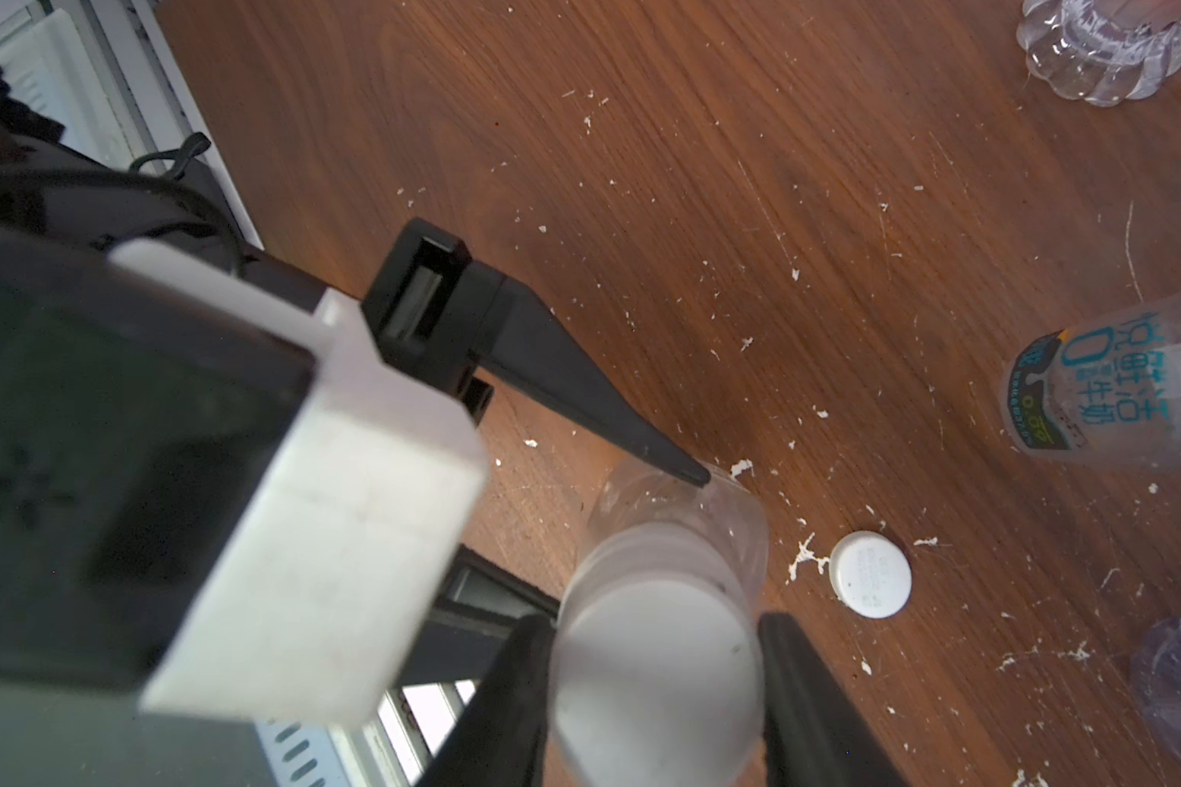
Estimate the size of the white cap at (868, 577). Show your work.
Real span: about 4.1 cm
Edge pixels: (843, 602), (898, 548)
Apparent span = sqrt((898 - 843)^2 + (602 - 548)^2) = 77 px
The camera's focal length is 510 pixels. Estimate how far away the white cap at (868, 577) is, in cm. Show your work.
Depth = focal length * real span / apparent span = 510 * 4.1 / 77 = 27.2 cm
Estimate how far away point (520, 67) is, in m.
0.359
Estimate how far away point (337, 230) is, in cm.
34.9
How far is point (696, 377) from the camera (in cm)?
31.2
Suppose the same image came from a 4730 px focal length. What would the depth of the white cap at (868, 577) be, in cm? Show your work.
Depth = focal length * real span / apparent span = 4730 * 4.1 / 77 = 251.9 cm
